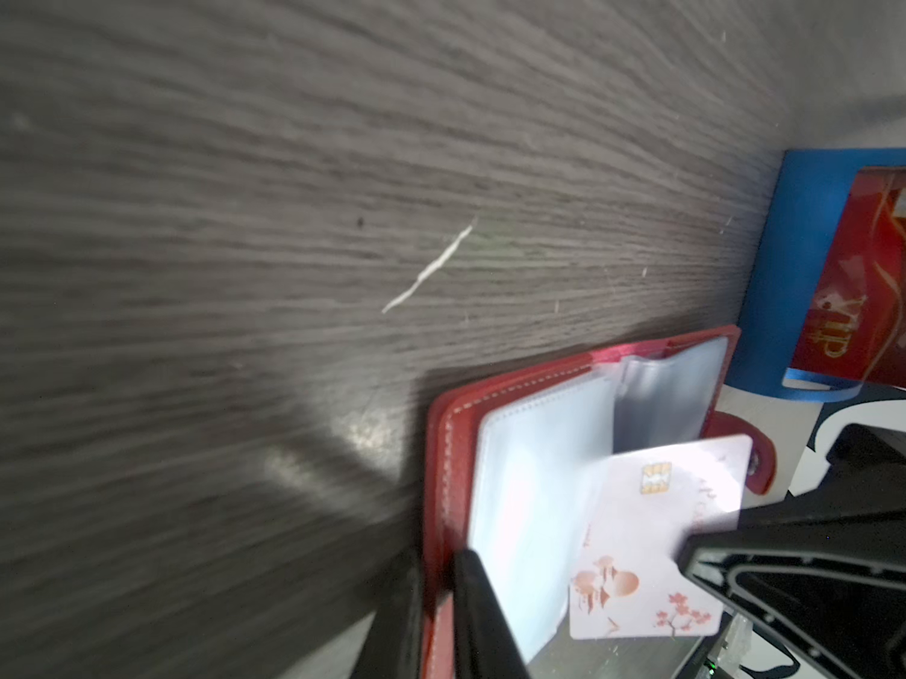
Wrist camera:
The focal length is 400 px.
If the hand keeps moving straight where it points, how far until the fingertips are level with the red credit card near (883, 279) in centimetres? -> About 10.3 cm.
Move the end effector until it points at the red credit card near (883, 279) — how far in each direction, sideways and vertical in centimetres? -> 19.8 cm right / 3.5 cm up.
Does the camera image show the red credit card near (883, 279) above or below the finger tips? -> Above.
